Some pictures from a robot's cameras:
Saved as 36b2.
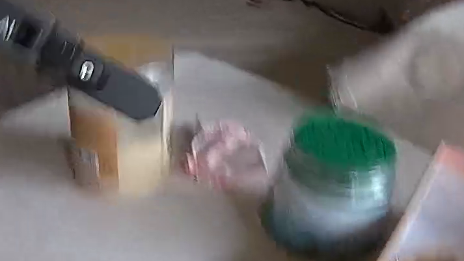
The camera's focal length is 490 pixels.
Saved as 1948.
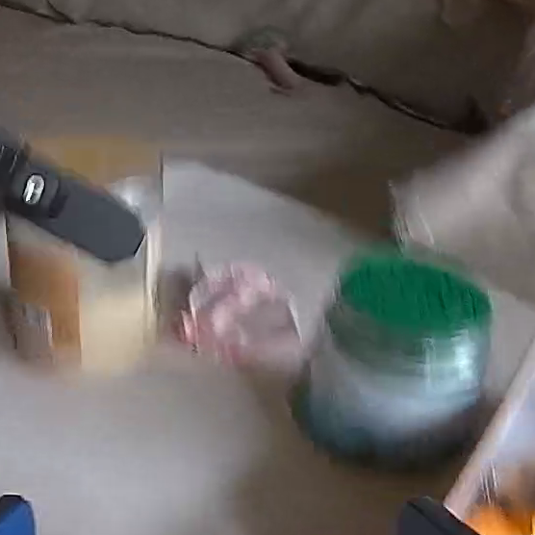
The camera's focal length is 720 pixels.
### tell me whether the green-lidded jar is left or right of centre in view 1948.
right

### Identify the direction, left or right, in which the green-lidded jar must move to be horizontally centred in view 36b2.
left

